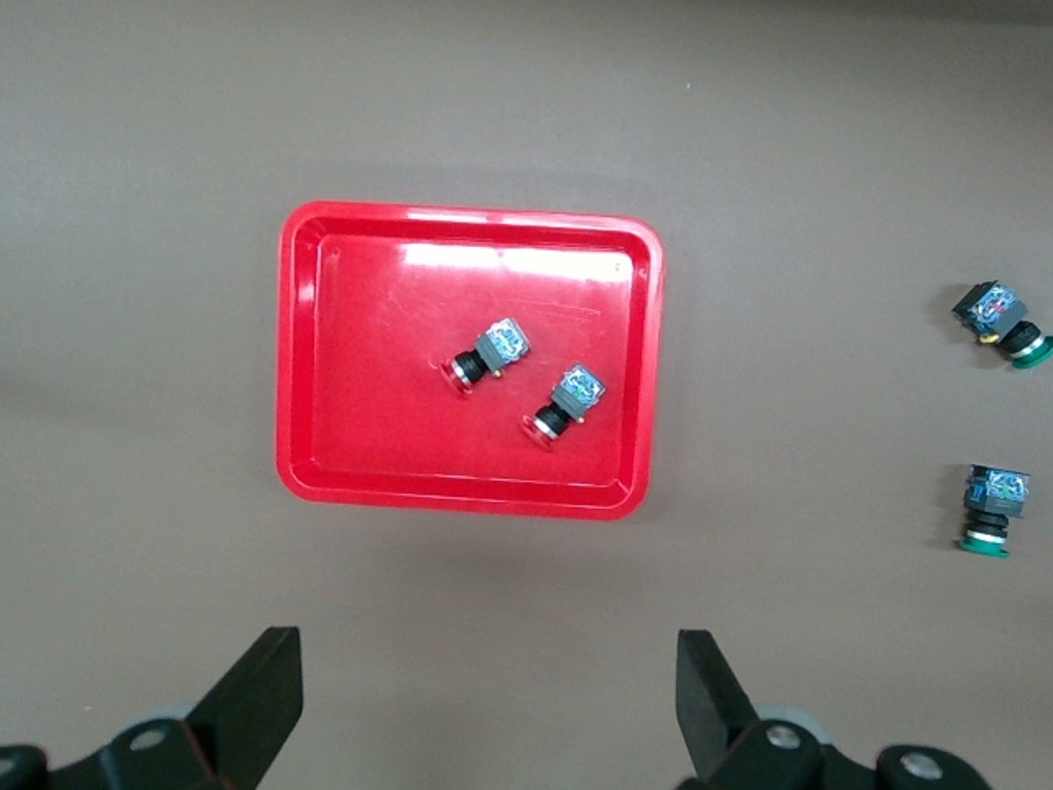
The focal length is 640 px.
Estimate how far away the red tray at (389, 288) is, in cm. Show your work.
True size ≈ 32.9 cm
Edges: (279, 348), (655, 371)
Apparent size = √((655 − 279)² + (371 − 348)²) = 377 px
Depth = focal length × true size ÷ apparent size = 640 × 32.9 ÷ 377 = 55.9 cm
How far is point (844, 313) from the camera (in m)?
0.568
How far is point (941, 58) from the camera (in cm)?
54.3
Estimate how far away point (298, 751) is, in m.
0.627
